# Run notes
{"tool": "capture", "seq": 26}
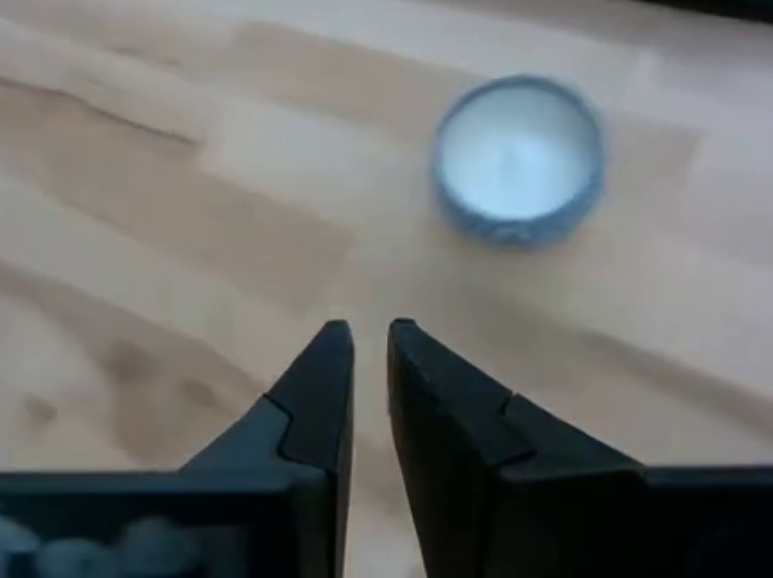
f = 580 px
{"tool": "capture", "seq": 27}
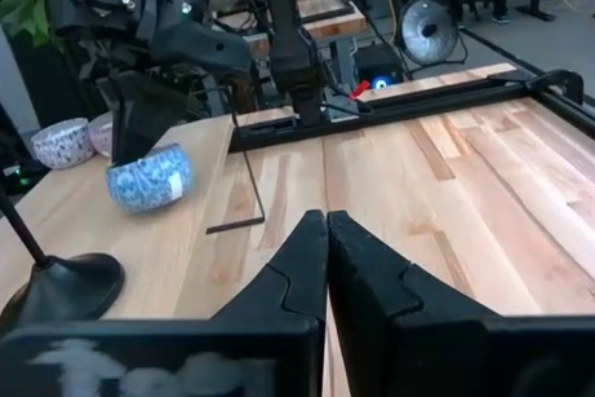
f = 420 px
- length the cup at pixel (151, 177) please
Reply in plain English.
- Somewhere around 6.0cm.
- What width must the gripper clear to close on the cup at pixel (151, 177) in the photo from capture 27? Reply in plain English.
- Looks like 3.8cm.
